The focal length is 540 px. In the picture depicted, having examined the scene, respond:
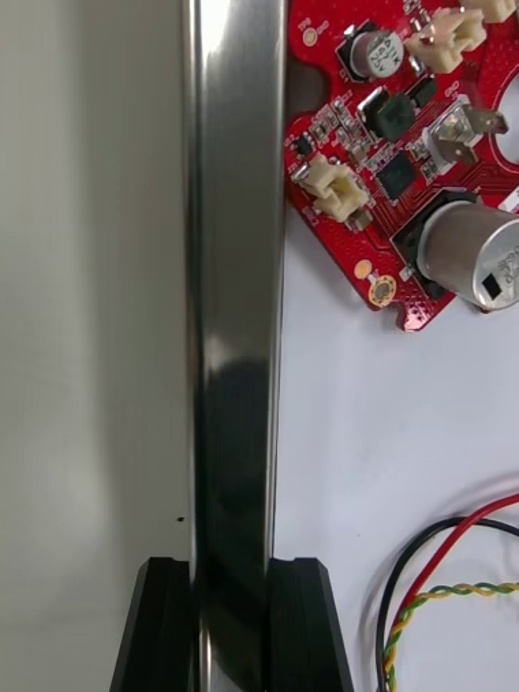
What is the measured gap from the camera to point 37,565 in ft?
0.381

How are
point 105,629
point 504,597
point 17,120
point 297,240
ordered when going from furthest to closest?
point 504,597 → point 105,629 → point 297,240 → point 17,120

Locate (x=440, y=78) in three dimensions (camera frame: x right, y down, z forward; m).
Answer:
(0.034, -0.050, 0.098)

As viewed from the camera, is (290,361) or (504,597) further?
(504,597)

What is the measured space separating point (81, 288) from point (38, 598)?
71mm

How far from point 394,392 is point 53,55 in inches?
3.81

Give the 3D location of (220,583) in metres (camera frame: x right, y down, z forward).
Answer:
(-0.006, 0.037, 0.085)

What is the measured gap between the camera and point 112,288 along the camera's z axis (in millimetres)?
99

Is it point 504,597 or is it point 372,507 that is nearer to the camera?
point 372,507

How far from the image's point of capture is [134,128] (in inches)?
3.55

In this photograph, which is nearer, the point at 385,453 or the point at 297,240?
the point at 297,240

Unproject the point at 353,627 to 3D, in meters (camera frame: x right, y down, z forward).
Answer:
(0.025, 0.076, 0.152)

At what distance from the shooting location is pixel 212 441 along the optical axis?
7.6cm

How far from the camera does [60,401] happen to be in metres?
0.104

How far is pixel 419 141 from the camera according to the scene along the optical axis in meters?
0.102

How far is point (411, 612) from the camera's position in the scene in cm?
15.6

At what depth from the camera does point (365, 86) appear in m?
0.093

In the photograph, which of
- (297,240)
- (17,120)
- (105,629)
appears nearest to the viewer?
(17,120)

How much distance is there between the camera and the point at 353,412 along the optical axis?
125mm

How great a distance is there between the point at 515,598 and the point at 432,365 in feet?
0.295

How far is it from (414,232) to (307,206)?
2.5 centimetres

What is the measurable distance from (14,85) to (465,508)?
0.142m
